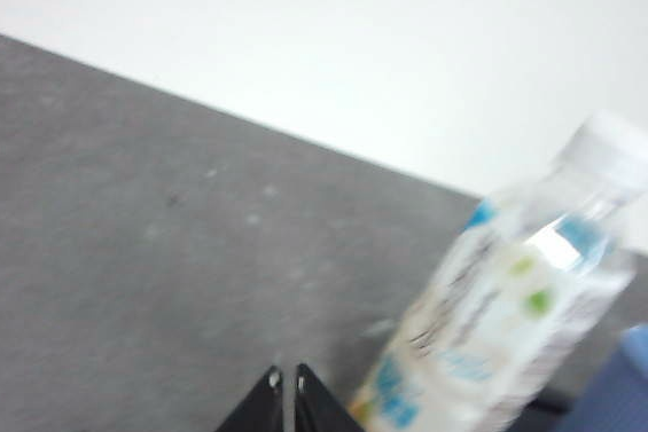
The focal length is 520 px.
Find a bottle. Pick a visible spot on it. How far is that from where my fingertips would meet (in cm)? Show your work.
Where the fingertips would meet: at (293, 381), depth ≈ 12.3 cm
Bottle: at (537, 266), depth ≈ 19.3 cm
Ahead = object depth - fingertip depth = 19.3 - 12.3 = 7.0 cm
Right of the fingertips ≈ 9.0 cm
Down from the fingertips ≈ -2.6 cm
Total distance = √(ahead² + right² + down²) = √(7.0² + 9.0² + (-2.6)²) = 11.7 cm
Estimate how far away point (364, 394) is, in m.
0.260
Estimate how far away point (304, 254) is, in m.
0.480
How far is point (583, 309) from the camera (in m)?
0.205
